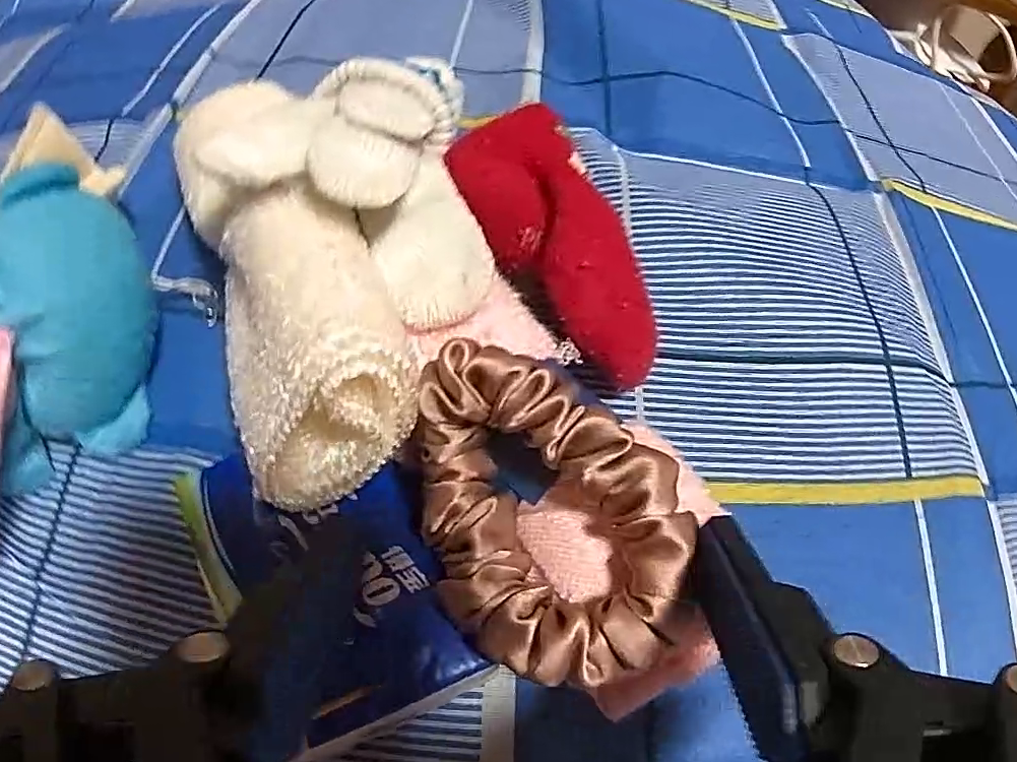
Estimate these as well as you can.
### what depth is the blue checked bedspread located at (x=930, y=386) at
20.1 cm from the camera.

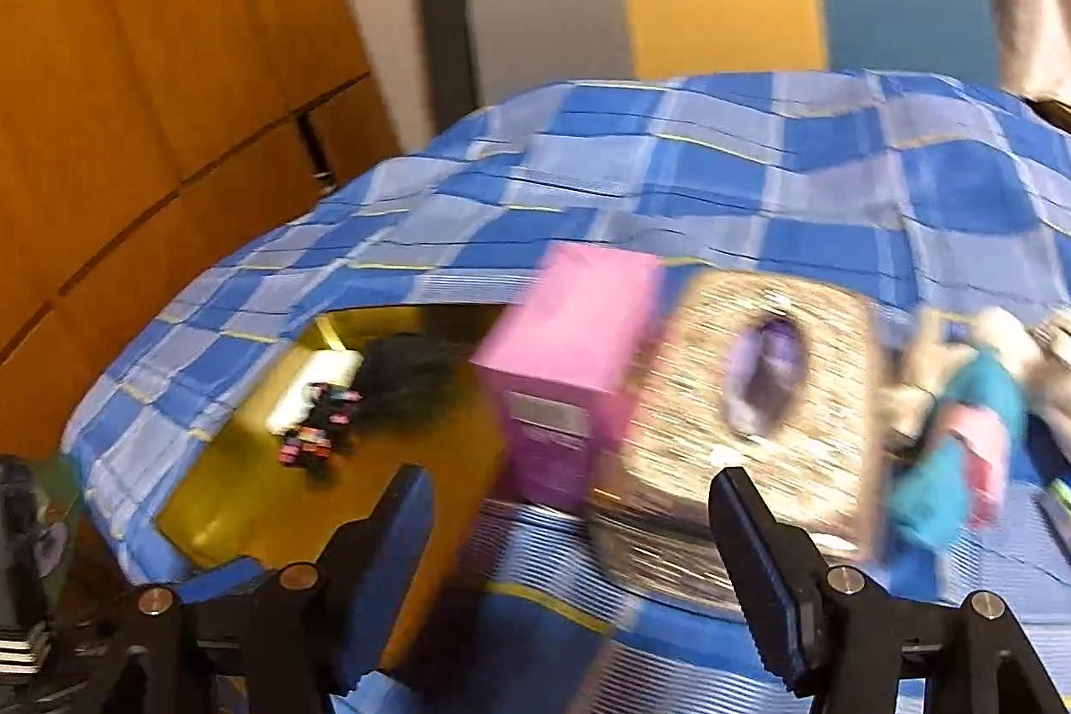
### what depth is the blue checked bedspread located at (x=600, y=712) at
20.4 cm from the camera.

